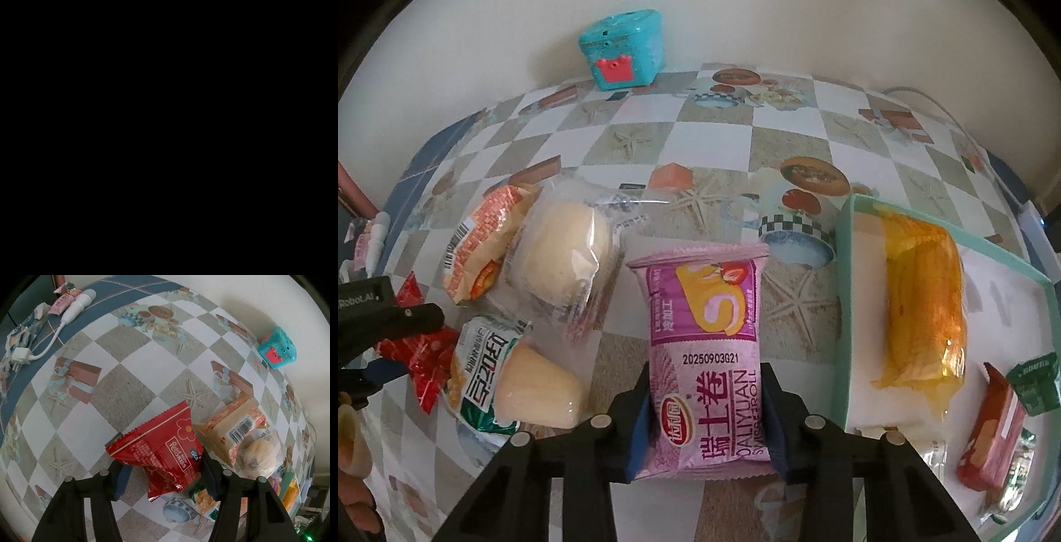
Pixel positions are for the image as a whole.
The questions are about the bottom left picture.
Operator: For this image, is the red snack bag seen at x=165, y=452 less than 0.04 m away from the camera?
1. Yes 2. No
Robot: 2.
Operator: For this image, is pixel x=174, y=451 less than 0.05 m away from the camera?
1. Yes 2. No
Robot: 2.
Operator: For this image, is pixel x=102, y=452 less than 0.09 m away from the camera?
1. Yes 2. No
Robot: 2.
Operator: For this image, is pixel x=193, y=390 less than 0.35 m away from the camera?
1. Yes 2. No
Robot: 1.
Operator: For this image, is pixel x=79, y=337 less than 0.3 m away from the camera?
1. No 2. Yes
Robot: 2.
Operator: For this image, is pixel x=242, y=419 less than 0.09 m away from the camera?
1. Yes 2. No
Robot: 2.
